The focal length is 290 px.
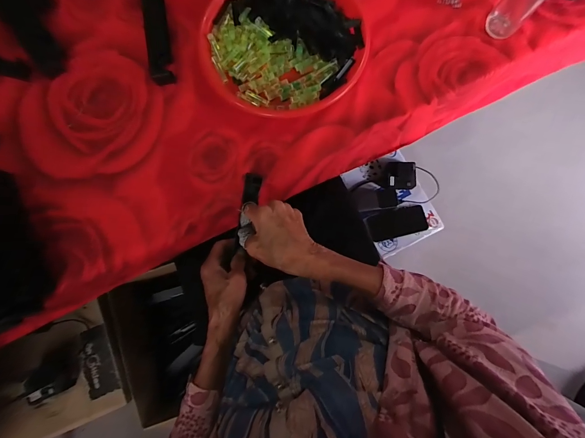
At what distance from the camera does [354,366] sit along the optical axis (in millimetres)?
310

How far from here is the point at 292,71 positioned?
459 millimetres

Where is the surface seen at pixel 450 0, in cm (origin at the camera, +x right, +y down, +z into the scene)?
(25.7, -35.5, 47.8)

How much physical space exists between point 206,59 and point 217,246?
0.29 meters

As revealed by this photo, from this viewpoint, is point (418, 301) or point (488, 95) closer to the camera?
point (418, 301)

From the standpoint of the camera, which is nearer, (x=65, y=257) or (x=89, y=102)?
(x=65, y=257)

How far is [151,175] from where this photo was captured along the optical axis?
447 millimetres

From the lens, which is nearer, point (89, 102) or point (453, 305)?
point (453, 305)

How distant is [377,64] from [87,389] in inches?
34.90

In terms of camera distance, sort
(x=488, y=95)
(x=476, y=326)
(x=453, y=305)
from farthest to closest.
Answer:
(x=488, y=95), (x=453, y=305), (x=476, y=326)

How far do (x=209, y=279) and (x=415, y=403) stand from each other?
0.906ft

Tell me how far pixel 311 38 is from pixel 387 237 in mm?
549

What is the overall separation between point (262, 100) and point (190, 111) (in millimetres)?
115

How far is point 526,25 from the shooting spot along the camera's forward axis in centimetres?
46.5

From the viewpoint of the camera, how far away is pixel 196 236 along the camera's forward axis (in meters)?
0.47

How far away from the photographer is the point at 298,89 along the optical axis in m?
0.45

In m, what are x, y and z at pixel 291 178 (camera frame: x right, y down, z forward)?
(-0.002, -0.062, 0.452)

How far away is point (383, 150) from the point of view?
0.55 meters

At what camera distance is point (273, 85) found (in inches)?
17.96

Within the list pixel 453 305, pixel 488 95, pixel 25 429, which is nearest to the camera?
pixel 453 305

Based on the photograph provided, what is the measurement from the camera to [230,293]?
15.45 inches

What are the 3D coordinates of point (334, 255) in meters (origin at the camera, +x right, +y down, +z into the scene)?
(0.055, 0.047, 0.385)

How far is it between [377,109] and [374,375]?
1.203 ft
